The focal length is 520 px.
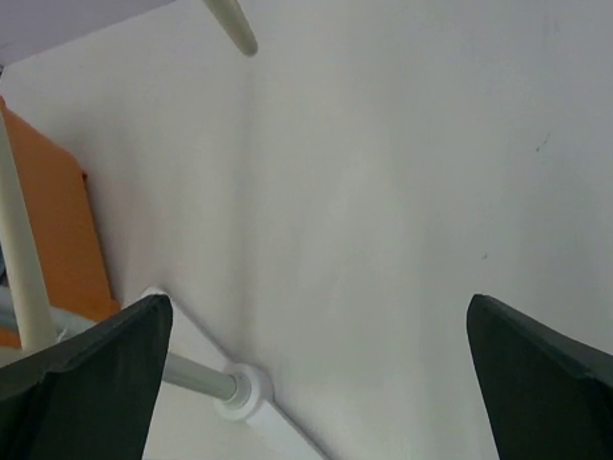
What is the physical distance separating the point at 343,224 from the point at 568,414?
1.594 ft

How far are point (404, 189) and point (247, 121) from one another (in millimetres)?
250

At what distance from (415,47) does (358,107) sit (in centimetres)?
9.9

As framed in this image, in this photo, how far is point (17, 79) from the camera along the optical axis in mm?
1006

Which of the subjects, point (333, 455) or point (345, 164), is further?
point (345, 164)

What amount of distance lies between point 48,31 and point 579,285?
0.958 meters

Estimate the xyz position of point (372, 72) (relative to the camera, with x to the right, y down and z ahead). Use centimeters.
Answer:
(8.1, -19.2, 63.4)

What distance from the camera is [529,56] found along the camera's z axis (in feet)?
1.808

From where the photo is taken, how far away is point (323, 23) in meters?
0.704

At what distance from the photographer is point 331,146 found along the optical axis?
61.9 centimetres

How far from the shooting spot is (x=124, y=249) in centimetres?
70.7

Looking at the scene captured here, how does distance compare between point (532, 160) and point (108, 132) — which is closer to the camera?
point (532, 160)

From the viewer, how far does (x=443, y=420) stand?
1.483ft

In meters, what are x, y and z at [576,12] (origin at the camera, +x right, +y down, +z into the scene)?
(0.289, -0.233, 0.547)

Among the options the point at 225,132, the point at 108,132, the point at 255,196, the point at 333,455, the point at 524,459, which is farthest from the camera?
the point at 108,132

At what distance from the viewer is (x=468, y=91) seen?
567 mm

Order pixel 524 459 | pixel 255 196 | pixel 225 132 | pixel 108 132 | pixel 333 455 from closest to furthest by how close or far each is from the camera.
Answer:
pixel 524 459 → pixel 333 455 → pixel 255 196 → pixel 225 132 → pixel 108 132

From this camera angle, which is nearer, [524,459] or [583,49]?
[524,459]

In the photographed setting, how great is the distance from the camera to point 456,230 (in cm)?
51.3

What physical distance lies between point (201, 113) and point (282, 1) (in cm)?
20.1

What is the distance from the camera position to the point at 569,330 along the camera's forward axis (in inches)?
17.15

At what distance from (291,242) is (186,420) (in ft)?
0.740

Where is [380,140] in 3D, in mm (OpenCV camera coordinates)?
(85, -102, 592)
